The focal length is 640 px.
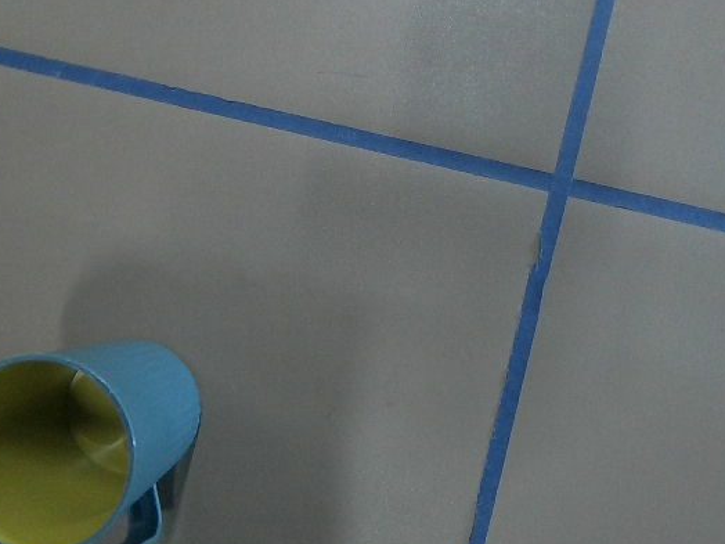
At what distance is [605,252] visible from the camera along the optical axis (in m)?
0.344

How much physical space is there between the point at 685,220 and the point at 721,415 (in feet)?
0.350

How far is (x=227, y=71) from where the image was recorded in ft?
1.172

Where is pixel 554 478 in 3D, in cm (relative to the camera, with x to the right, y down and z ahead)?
(10.4, 11.2, 34.4)

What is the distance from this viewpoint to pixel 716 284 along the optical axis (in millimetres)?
340

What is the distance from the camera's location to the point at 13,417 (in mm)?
308

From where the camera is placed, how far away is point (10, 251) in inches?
14.26

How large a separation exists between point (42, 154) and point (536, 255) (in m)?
0.280

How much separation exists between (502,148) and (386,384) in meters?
0.143

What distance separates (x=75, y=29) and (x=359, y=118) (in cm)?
16.7

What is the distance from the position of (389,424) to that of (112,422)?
151 millimetres

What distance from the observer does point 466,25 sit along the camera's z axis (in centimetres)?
35.0

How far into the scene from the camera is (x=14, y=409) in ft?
1.011

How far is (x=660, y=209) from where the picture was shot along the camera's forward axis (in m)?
0.342

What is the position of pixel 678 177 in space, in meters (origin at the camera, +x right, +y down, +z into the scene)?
(0.171, -0.051, 0.342)

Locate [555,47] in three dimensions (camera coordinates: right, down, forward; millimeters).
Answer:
(106, -123, 347)

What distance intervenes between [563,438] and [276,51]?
0.264 metres

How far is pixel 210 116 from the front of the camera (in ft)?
1.172
